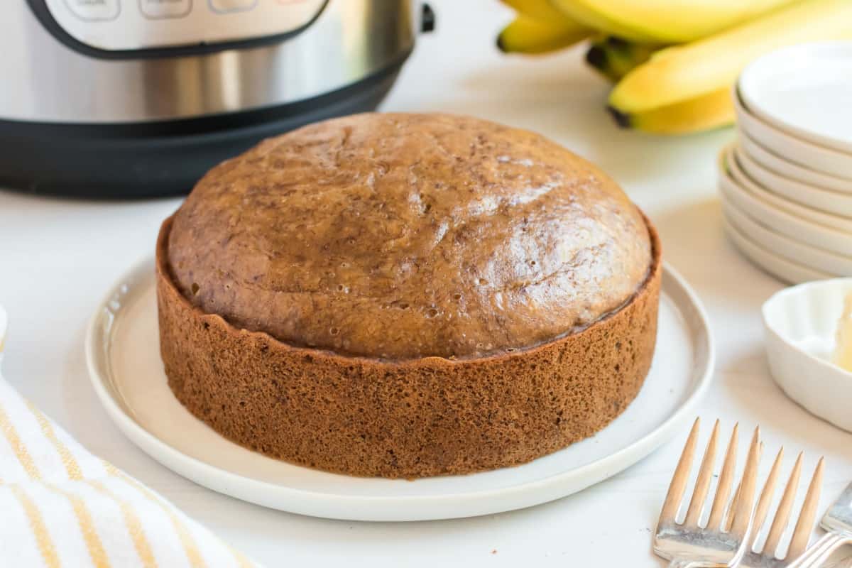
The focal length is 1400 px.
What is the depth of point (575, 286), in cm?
48.4
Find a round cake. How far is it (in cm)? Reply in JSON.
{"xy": [405, 297], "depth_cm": 46.5}
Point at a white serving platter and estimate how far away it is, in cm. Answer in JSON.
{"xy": [383, 498], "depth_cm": 45.1}
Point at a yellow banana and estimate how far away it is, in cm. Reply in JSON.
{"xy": [683, 115], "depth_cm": 71.6}
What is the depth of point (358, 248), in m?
0.476
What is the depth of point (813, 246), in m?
0.588
